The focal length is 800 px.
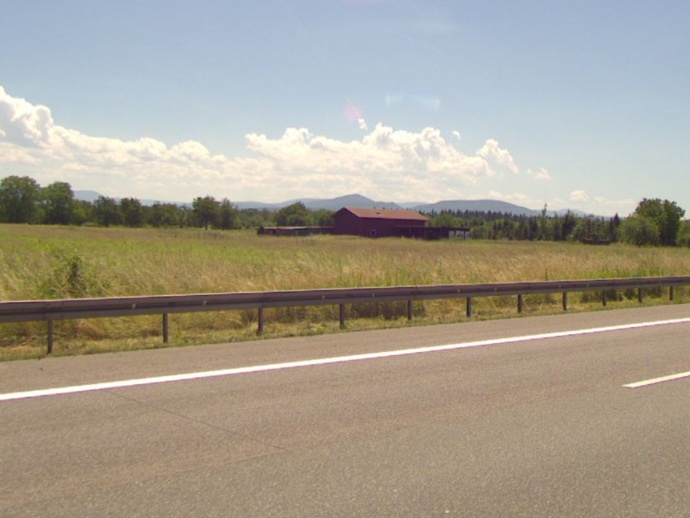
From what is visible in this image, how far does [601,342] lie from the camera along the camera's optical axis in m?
12.9

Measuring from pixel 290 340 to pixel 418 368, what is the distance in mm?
3667

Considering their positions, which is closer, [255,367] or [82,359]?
[255,367]

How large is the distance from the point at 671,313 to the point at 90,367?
13866 mm

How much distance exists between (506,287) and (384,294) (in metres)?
4.07

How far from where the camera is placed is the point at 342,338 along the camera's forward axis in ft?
44.6

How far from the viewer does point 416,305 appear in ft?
66.5

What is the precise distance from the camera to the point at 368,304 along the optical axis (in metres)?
19.1

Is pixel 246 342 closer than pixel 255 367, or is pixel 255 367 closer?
pixel 255 367

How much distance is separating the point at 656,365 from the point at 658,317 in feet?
25.8

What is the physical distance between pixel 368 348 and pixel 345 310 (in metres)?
4.04

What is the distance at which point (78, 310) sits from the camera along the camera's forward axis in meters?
12.4

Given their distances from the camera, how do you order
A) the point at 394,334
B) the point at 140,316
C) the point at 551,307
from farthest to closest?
1. the point at 551,307
2. the point at 140,316
3. the point at 394,334

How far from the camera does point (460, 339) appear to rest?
1318 centimetres

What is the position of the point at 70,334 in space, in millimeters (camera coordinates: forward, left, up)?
(14147, 4888, -1293)

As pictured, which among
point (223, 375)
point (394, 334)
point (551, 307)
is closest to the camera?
point (223, 375)

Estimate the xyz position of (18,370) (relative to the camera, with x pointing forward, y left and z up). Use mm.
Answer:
(10065, 4135, -1343)

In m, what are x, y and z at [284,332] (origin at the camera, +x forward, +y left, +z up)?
(14.23, 1.07, -1.26)

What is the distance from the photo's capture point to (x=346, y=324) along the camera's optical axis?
1563 cm

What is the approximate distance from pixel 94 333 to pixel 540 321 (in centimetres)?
900

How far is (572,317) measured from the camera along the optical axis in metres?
17.6

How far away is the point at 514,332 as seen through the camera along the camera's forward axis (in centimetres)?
1463

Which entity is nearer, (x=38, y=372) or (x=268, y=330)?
(x=38, y=372)
